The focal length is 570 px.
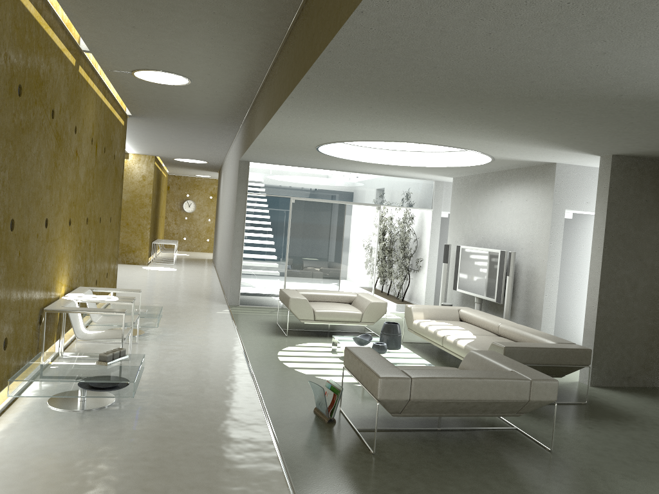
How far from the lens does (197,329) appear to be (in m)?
8.16

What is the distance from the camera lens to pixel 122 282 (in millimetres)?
12832

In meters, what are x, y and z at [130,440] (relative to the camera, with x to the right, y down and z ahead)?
(-1.41, 1.38, 4.05)

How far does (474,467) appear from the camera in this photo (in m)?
4.06

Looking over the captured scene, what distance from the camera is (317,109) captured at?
529cm

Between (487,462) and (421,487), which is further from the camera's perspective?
(487,462)

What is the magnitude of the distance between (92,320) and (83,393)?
2.04 meters

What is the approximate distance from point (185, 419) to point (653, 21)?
13.3 feet

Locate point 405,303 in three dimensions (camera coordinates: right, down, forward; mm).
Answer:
(1616, 1193, 12092)

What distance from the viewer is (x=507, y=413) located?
4540mm

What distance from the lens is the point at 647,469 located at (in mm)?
4262

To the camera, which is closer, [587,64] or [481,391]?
[587,64]

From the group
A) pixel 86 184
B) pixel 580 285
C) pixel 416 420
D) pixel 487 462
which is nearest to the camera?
pixel 487 462

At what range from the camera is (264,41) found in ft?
17.5

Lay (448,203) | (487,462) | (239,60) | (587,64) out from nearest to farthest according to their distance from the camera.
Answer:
(587,64)
(487,462)
(239,60)
(448,203)

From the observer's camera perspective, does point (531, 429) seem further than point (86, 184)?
No

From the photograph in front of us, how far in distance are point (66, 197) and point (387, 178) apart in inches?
259

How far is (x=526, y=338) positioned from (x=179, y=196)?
20601 mm

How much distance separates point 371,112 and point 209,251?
20.9 m

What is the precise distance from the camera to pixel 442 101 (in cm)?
459

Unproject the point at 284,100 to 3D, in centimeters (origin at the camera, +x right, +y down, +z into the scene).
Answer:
(-41, -131, 510)

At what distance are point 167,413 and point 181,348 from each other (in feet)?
7.74

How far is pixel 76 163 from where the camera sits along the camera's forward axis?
249 inches
